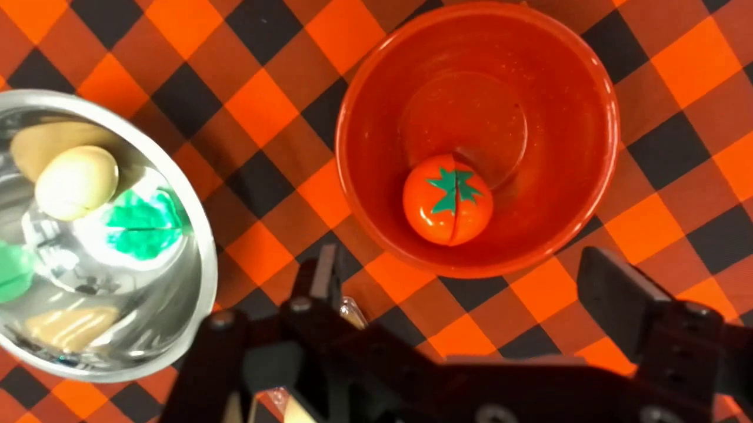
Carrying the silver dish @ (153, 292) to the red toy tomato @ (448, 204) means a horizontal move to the right in the frame.
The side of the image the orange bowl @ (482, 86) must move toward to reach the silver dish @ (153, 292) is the left.
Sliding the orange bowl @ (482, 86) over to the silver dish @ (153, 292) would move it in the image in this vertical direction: down.
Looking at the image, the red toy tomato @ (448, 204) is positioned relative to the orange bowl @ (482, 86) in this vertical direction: down.
